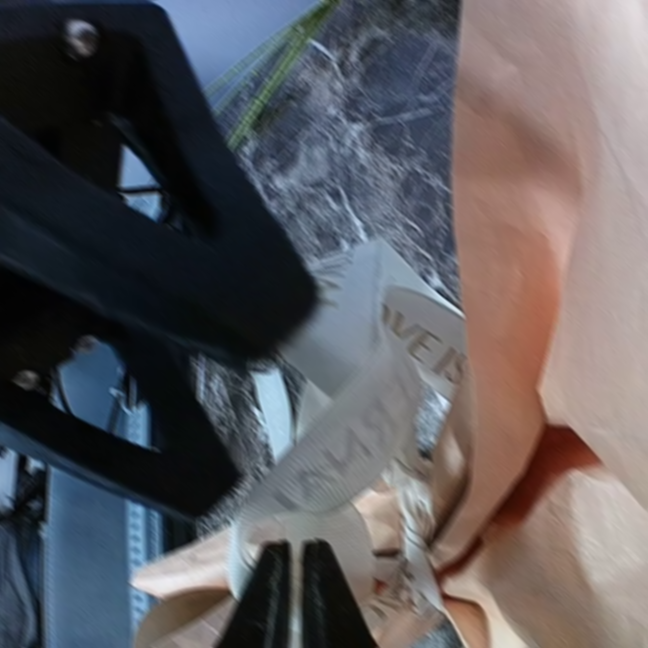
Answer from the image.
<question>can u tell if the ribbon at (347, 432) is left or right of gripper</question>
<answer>right</answer>
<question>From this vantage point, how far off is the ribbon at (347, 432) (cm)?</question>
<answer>about 9.6 centimetres</answer>
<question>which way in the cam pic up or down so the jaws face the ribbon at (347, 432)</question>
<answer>up</answer>
